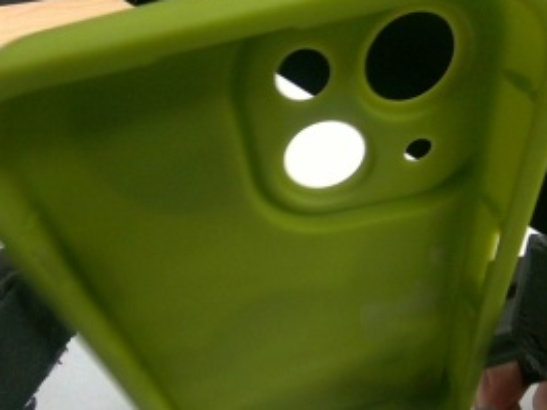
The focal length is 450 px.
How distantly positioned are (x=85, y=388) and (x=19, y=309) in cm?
14.0

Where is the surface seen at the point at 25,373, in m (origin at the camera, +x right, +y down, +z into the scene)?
(-0.040, 0.028, 0.070)

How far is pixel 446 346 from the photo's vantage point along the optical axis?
0.110m

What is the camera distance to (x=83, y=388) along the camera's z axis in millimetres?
187

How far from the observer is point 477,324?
96 mm

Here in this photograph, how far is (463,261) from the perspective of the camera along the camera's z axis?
3.77 inches

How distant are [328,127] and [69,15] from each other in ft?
0.916

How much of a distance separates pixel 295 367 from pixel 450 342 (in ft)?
0.124

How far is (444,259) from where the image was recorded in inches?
3.74

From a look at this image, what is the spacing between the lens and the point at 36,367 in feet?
0.241

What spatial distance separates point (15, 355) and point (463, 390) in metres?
0.099

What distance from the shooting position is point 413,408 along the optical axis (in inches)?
4.69

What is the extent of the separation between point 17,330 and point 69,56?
0.045 metres

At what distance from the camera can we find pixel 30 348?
0.072m

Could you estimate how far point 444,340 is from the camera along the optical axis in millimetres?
108

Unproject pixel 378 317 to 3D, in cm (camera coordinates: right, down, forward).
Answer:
(2.3, 2.5, 10.1)

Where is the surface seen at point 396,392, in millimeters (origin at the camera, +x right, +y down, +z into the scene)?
(32, 48, 115)
